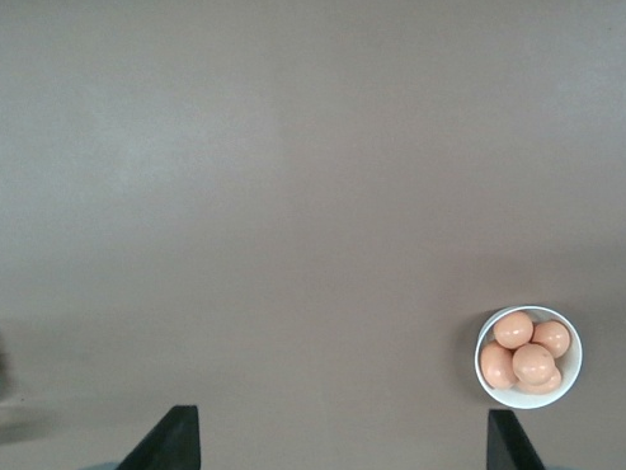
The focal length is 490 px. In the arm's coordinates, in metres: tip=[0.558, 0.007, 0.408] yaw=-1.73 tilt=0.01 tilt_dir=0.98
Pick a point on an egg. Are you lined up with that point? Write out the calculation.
Egg: pixel (497, 358)
Going straight down, the gripper lands at: (372, 254)
Offset right in the image ≈ 0.136 m
Offset up in the image ≈ -0.113 m
Image right, in the arm's axes = (cos(yaw), sin(yaw)) = (cos(-1.73), sin(-1.73)) = (-0.159, -0.987)
Image up, in the arm's axes = (-sin(yaw), cos(yaw)) = (0.987, -0.159)
Move = offset right × image right + offset up × image up = 0.136 × (-0.159, -0.987) + (-0.113) × (0.987, -0.159) = (-0.133, -0.116) m
New position = tip + move = (0.558, 0.007) + (-0.133, -0.116) = (0.425, -0.109) m
Length of the move = √((-0.133)² + (-0.116)²) = 0.176 m
Lined up (within 0.02 m)? 0.176 ≥ 0.02, so no
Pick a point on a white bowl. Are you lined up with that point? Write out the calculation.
White bowl: pixel (513, 398)
Going straight down, the gripper lands at: (372, 254)
Offset right in the image ≈ 0.155 m
Offset up in the image ≈ -0.159 m
Image right, in the arm's axes = (cos(yaw), sin(yaw)) = (cos(-1.73), sin(-1.73)) = (-0.159, -0.987)
Image up, in the arm's axes = (-sin(yaw), cos(yaw)) = (0.987, -0.159)
Move = offset right × image right + offset up × image up = 0.155 × (-0.159, -0.987) + (-0.159) × (0.987, -0.159) = (-0.182, -0.128) m
New position = tip + move = (0.558, 0.007) + (-0.182, -0.128) = (0.376, -0.121) m
Length of the move = √((-0.182)² + (-0.128)²) = 0.223 m
Lined up (within 0.02 m)? 0.223 ≥ 0.02, so no
